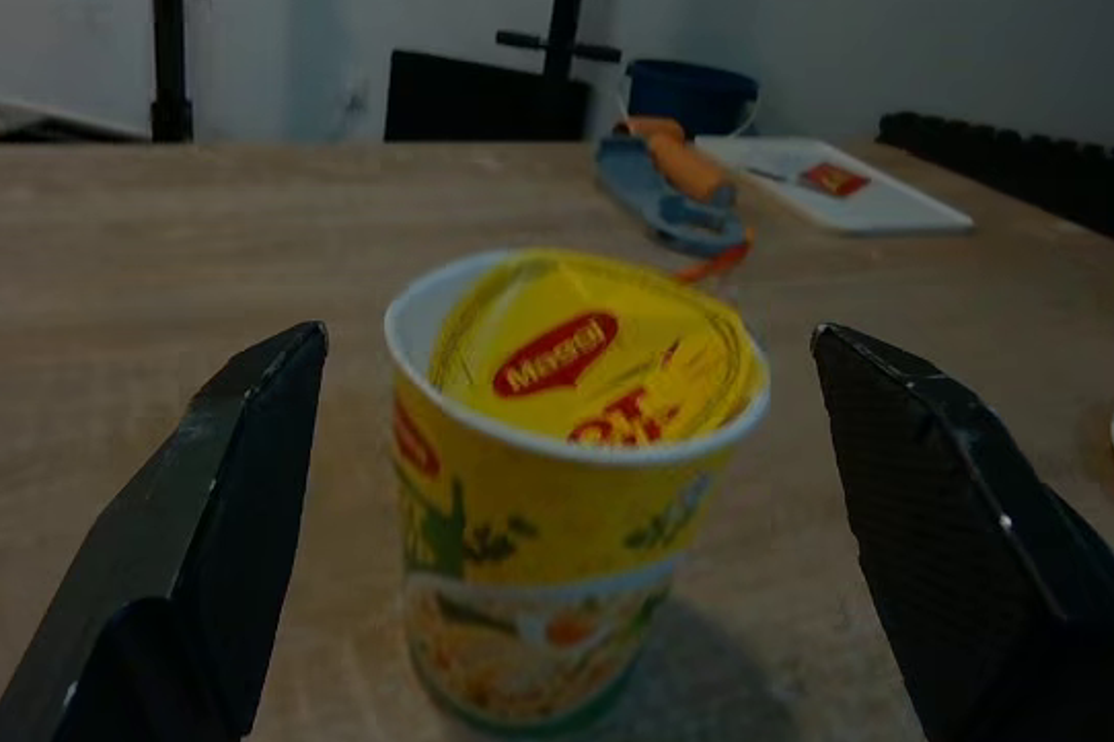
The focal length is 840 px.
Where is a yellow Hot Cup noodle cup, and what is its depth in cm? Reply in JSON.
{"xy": [545, 529], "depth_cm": 16.8}
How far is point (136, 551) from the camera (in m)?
0.068
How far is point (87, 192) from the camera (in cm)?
45.5
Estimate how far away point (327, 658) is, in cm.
21.3
